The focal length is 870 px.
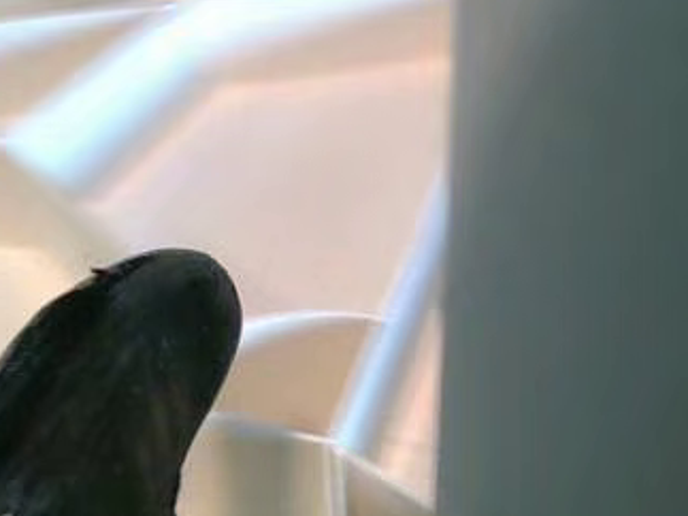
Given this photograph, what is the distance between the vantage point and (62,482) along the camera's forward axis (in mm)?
67

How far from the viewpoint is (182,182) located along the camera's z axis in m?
0.23

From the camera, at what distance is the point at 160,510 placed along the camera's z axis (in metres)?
0.08

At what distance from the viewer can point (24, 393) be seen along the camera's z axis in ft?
0.23

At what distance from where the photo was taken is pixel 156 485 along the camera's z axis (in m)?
0.08

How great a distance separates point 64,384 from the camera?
0.234 ft

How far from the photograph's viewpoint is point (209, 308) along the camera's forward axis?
97 millimetres

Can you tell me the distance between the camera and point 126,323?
0.08 metres
